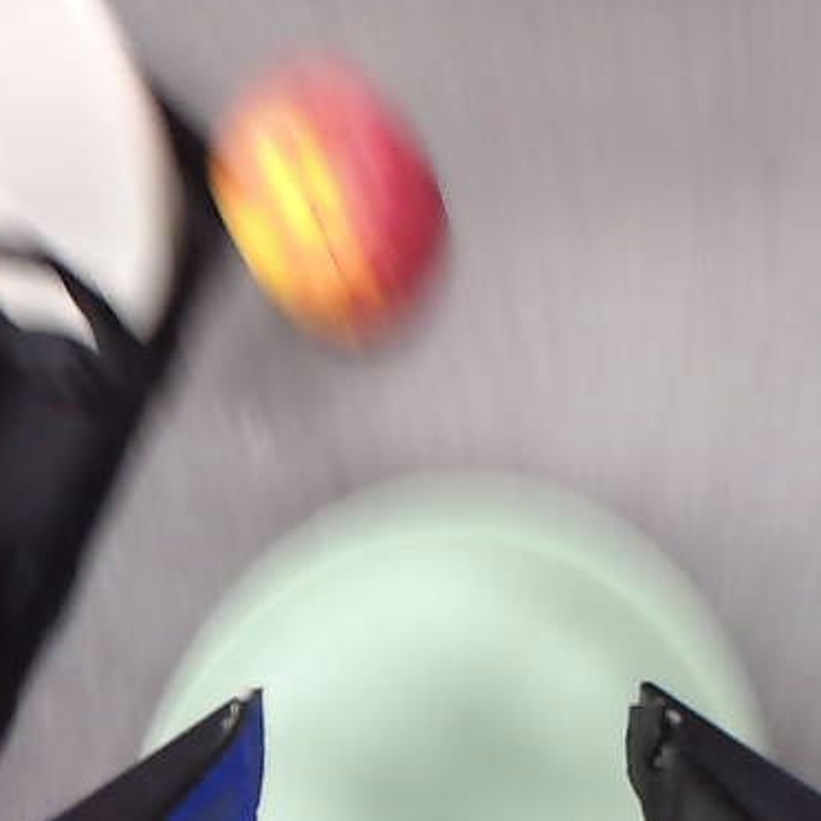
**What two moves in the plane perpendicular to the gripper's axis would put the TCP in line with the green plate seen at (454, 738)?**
You'd move 0.001 meters to the right and 0.103 meters down.

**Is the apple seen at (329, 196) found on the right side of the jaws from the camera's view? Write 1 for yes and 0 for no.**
0

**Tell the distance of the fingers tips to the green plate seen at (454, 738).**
Something like 0.186 meters.

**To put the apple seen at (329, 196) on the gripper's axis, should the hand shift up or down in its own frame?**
For pointing at the apple seen at (329, 196), the required vertical shift in the gripper frame is up.

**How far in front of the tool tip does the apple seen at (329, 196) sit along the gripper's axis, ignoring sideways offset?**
0.232 meters along the approach axis.

